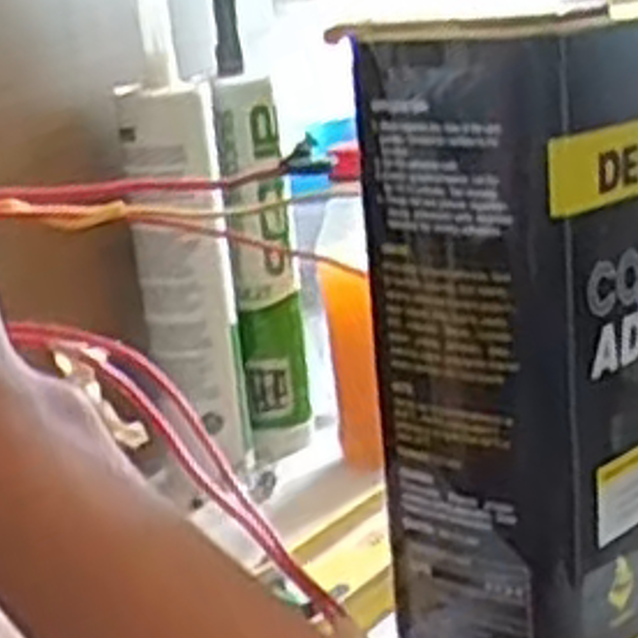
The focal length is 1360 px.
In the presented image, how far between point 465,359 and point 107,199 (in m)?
0.146

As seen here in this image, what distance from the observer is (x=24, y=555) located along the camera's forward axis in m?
0.327

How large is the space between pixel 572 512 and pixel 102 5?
39.2cm

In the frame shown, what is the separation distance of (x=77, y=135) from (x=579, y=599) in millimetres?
375

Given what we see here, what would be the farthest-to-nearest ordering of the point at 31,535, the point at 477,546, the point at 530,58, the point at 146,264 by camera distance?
the point at 146,264
the point at 477,546
the point at 530,58
the point at 31,535

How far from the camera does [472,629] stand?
19.53 inches

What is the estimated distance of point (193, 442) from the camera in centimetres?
48.0

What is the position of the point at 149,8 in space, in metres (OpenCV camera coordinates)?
(-0.084, -0.156, 0.713)

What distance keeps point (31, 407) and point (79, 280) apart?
0.330m

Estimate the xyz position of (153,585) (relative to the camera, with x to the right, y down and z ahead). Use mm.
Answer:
(-39, 63, 324)

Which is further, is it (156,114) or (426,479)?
(156,114)

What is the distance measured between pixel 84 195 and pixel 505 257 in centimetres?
16.0

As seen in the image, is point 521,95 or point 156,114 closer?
point 521,95

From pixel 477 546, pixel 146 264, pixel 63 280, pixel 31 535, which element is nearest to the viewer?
pixel 31 535

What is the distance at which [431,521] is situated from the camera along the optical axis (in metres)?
0.498

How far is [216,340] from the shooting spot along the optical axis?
0.735 metres

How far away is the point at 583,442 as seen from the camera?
1.531 ft

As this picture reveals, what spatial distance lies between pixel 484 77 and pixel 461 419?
0.117 meters

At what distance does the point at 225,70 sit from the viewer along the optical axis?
768mm

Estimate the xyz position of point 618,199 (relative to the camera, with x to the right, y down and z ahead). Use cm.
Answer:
(10.3, -4.1, 46.4)

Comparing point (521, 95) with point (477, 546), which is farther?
point (477, 546)

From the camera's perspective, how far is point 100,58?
2.360 ft

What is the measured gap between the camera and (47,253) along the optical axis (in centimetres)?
65.9
